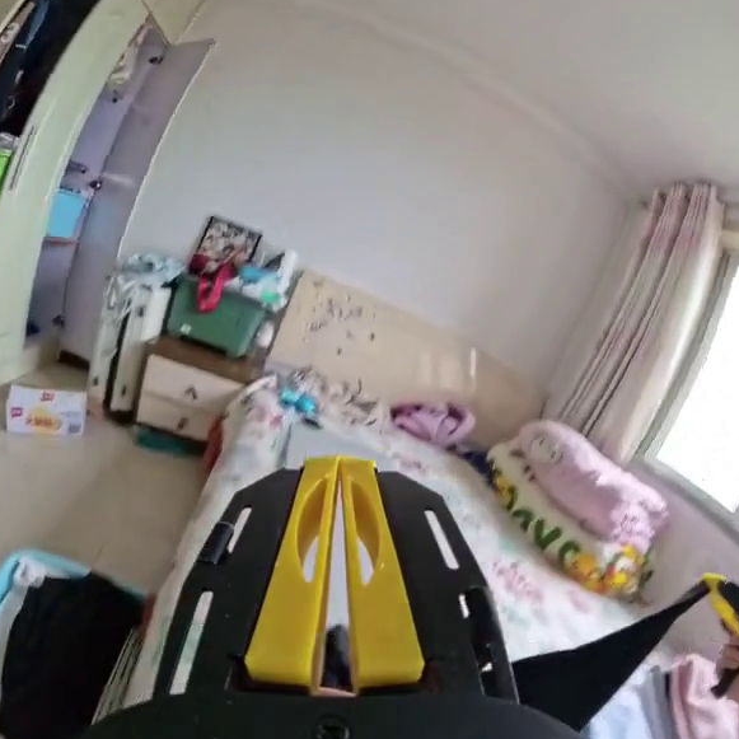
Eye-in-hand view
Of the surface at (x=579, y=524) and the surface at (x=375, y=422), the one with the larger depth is the surface at (x=375, y=422).
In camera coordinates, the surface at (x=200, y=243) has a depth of 2.2 metres.
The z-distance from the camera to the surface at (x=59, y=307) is 2.1 metres.
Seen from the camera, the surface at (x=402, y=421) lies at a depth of 2.3 metres.
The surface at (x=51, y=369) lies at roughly 2.0 metres from the camera.
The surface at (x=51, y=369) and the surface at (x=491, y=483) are 3.2 metres apart.
